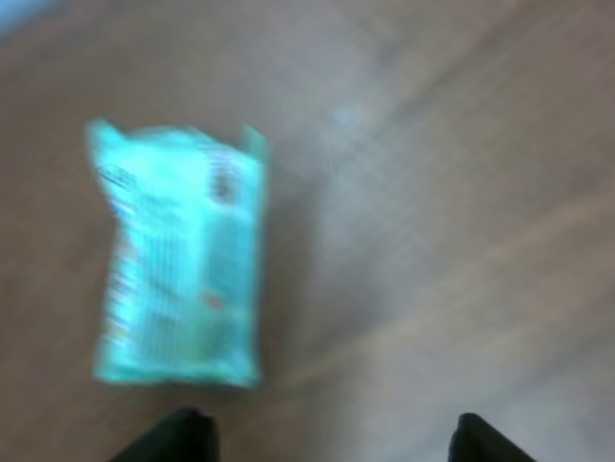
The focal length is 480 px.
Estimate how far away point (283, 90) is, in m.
0.247
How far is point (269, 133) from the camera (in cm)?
24.9
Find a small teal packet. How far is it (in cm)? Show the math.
Pixel: (182, 182)
Opposite edges: (171, 379), (177, 129)
Size in the image = sqrt((177 - 171)^2 + (379 - 129)^2) = 250 px
True size: about 13.2 cm
Distance = focal length * true size / size in the image = 480 * 13.2 / 250 = 25.3 cm
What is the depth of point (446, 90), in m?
0.252
